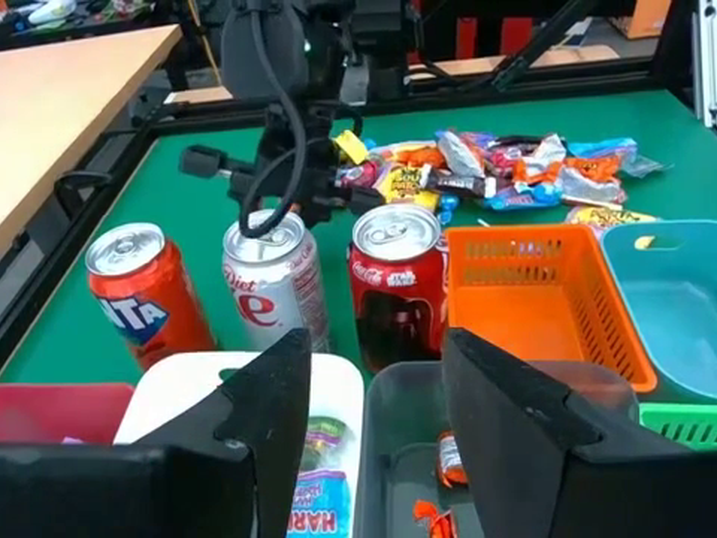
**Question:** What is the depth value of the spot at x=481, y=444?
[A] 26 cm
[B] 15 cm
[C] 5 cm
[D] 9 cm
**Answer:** [D] 9 cm

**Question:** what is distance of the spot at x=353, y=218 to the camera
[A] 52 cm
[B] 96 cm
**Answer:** [A] 52 cm

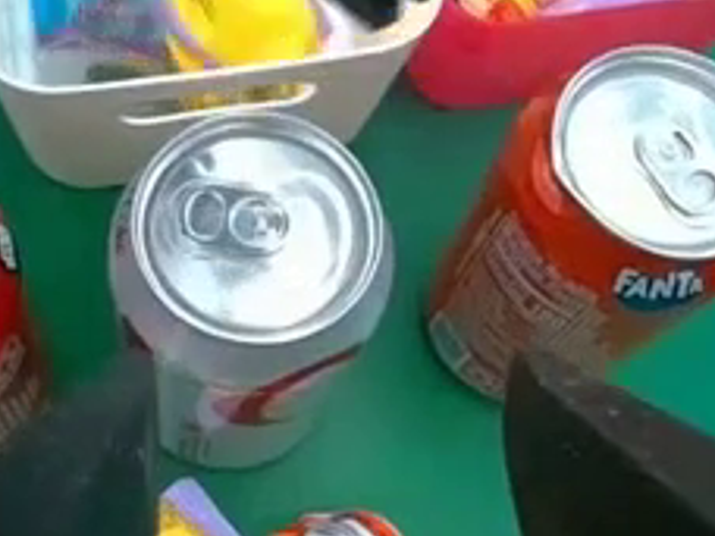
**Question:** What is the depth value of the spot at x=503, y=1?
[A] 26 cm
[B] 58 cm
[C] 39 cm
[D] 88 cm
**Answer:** [C] 39 cm

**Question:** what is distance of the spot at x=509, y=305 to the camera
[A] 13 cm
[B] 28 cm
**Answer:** [B] 28 cm

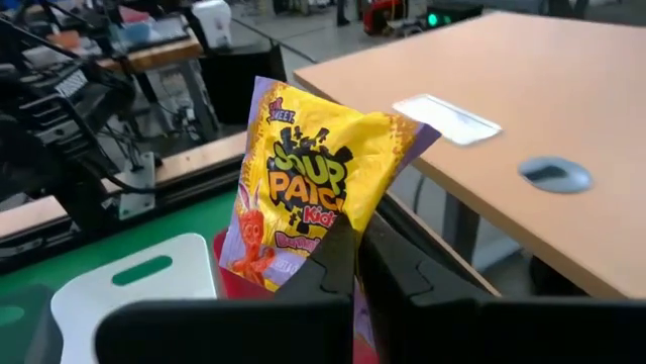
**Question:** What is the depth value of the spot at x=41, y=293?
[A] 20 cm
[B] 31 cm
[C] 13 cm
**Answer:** [B] 31 cm

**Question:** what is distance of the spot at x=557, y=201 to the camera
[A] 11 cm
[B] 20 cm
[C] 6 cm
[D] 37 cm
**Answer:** [D] 37 cm

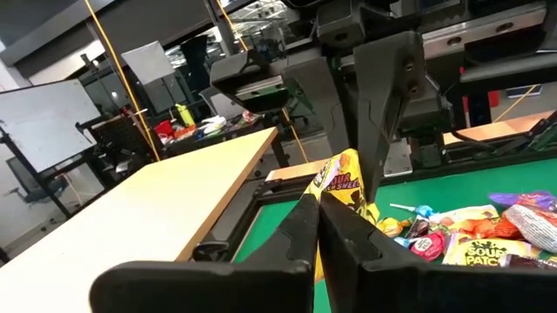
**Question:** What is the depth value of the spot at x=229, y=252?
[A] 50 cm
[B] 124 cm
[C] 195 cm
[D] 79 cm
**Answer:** [A] 50 cm

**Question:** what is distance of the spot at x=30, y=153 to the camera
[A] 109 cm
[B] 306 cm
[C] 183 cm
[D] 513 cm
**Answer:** [B] 306 cm

